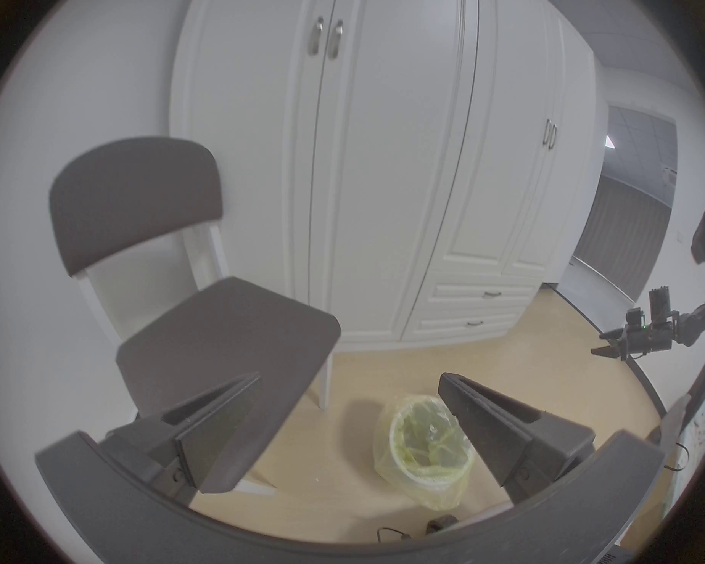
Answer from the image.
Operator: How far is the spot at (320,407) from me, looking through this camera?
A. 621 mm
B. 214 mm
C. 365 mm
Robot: A
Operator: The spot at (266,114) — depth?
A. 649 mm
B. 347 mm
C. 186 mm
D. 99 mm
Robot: B
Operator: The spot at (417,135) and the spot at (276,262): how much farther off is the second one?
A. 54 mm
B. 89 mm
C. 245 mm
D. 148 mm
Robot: D
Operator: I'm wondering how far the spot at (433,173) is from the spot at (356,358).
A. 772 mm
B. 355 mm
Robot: A
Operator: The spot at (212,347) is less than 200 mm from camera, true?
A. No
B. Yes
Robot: A
